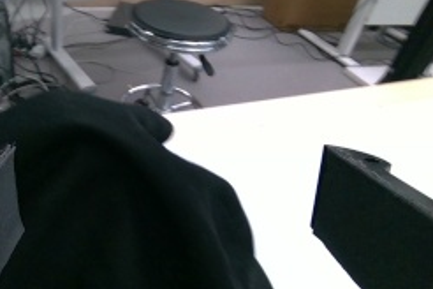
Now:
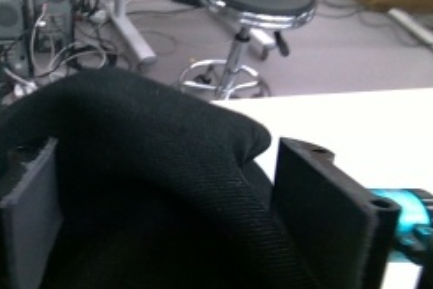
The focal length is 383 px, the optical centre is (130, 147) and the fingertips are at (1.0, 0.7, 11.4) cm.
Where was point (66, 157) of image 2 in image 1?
[24, 165]
